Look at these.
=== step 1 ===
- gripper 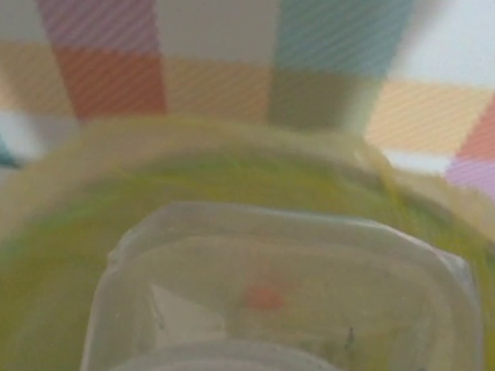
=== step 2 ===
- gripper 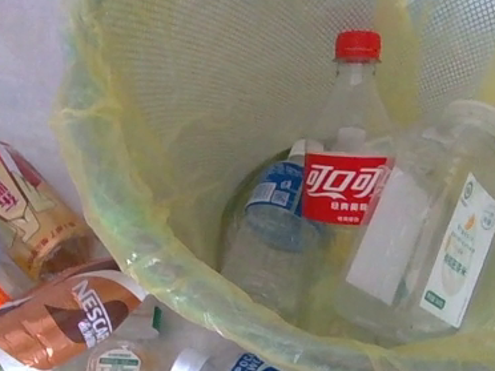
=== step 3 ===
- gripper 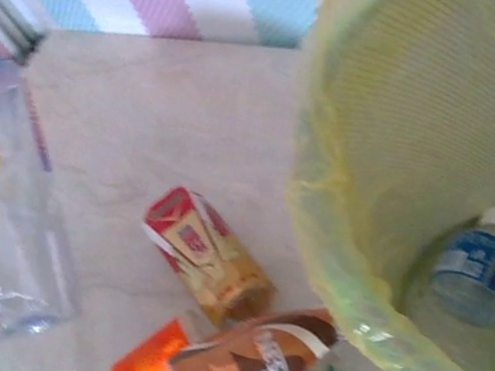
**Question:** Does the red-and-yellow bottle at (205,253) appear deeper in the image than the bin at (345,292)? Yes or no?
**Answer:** Yes

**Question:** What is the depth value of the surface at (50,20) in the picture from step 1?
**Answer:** 39.3 cm, roughly.

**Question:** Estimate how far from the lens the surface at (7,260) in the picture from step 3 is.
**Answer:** That's 26.9 cm.

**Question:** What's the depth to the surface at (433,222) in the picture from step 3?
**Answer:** About 42.8 cm from the camera.

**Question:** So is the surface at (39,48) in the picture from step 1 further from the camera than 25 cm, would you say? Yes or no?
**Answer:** Yes

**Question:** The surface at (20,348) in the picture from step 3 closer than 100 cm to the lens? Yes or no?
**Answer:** Yes

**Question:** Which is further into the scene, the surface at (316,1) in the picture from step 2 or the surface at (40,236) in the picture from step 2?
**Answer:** The farther one is the surface at (40,236) in the picture from step 2.

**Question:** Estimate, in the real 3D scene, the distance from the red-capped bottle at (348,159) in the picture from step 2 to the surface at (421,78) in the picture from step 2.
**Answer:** About 9.0 cm.

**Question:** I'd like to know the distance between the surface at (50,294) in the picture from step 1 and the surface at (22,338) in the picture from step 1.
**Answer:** About 2.2 cm.

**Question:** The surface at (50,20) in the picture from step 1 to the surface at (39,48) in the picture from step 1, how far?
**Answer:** Estimated: 3.3 cm.

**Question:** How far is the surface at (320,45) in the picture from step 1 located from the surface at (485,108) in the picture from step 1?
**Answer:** They're about 14.8 cm apart.

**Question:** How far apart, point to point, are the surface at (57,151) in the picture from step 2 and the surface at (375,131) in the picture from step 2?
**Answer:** ~32.0 cm

